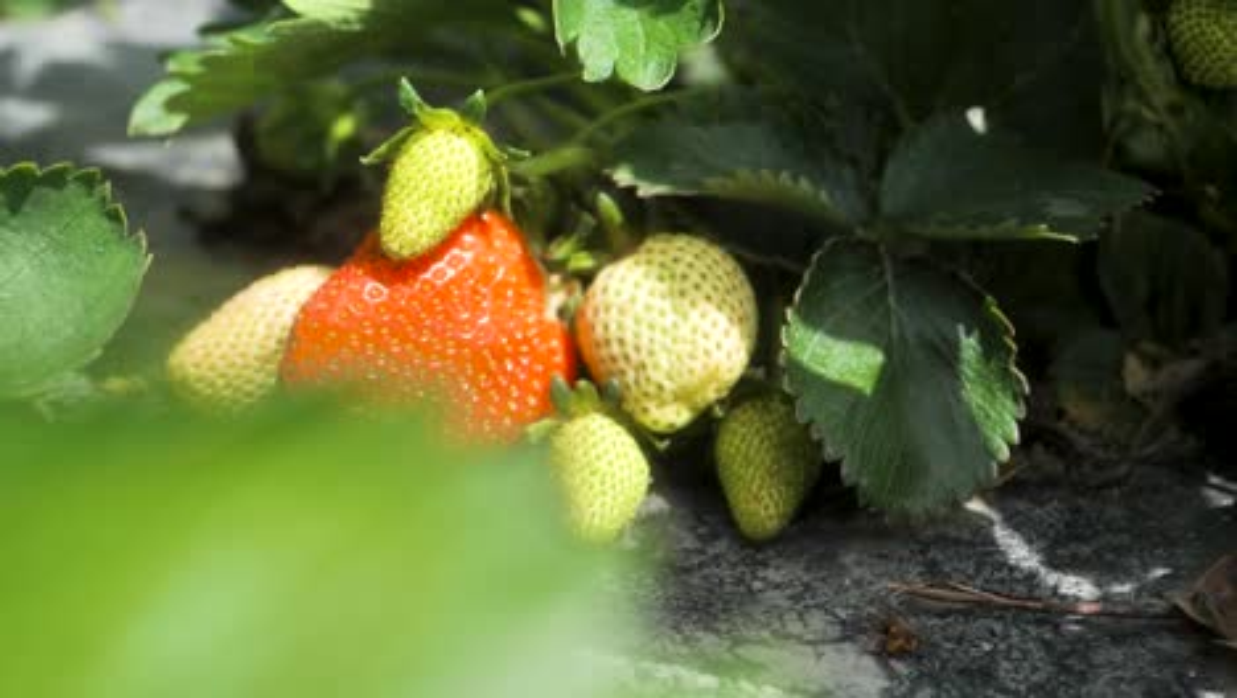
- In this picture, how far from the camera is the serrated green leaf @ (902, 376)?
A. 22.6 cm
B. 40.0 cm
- B. 40.0 cm
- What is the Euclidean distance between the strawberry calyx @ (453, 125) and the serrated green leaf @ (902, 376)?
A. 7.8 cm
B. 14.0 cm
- A. 7.8 cm
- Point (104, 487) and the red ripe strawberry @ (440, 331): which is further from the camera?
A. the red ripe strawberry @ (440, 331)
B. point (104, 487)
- A. the red ripe strawberry @ (440, 331)
